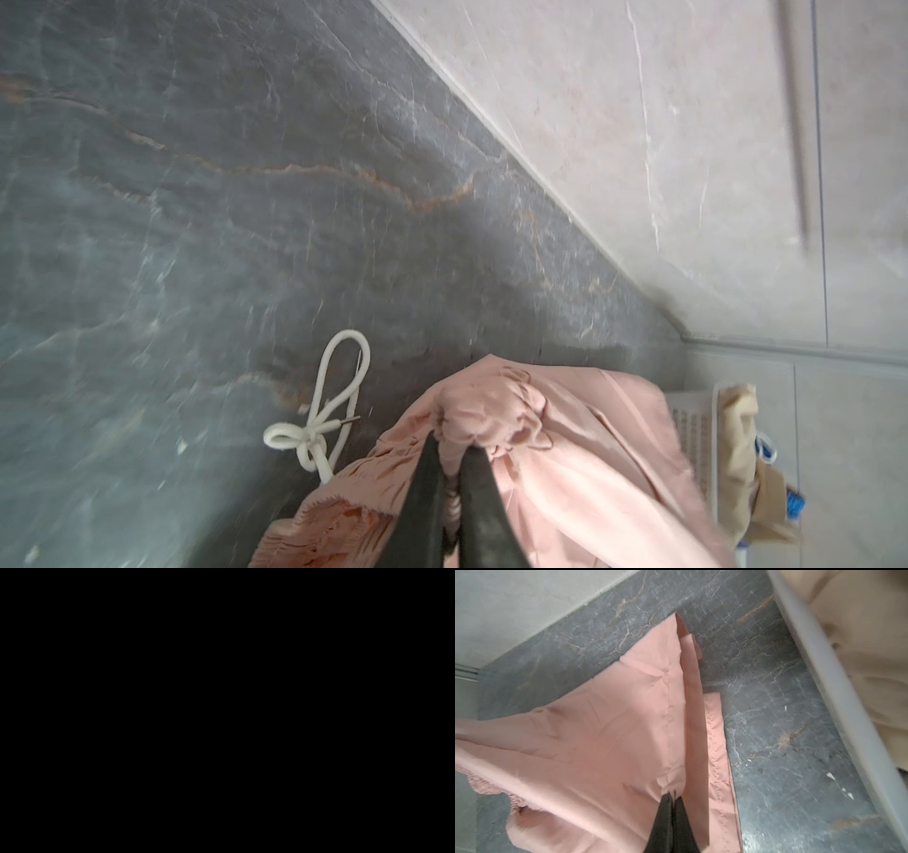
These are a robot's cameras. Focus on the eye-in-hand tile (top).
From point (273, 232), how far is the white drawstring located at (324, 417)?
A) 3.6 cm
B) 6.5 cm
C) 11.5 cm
C
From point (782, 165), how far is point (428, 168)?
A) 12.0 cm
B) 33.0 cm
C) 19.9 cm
B
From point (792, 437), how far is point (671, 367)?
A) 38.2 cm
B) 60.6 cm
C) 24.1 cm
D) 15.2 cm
C
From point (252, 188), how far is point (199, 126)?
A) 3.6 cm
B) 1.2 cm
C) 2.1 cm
A
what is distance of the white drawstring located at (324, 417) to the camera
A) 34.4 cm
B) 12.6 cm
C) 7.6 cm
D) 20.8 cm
D
